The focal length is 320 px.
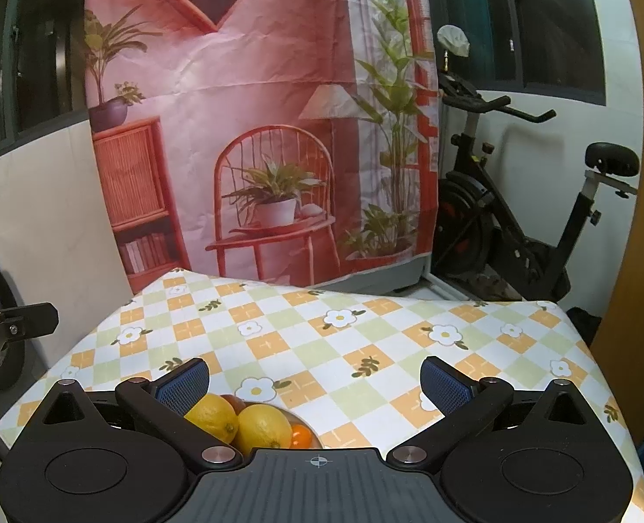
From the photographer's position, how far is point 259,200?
1.023 metres

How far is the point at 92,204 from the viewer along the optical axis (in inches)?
39.60

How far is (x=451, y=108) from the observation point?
4.180ft

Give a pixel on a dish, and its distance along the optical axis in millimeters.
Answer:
(301,421), 331 millimeters

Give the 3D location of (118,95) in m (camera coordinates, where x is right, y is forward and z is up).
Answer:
(-0.567, 0.697, 0.480)

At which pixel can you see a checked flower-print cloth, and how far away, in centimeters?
(351, 340), 49.9 centimeters

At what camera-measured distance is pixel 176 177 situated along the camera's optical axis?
87.1cm

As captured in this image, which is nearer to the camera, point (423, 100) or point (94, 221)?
point (94, 221)

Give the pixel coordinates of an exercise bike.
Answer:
(512, 253)

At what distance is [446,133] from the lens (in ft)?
4.312

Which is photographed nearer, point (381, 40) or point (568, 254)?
point (568, 254)

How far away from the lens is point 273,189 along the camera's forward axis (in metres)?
1.031

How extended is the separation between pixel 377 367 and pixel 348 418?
100 mm

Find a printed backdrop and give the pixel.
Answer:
[251, 123]

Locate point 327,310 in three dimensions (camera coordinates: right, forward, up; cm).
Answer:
(1.0, 58.1, -8.8)

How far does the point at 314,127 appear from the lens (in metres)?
1.010

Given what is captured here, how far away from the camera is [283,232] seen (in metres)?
1.102

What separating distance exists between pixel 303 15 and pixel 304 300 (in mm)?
905

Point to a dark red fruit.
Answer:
(233,400)

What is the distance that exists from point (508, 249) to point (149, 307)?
127.1 centimetres

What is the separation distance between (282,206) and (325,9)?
28.24 inches

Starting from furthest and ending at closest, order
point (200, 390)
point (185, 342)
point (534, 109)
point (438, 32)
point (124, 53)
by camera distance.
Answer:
point (438, 32) → point (534, 109) → point (124, 53) → point (185, 342) → point (200, 390)
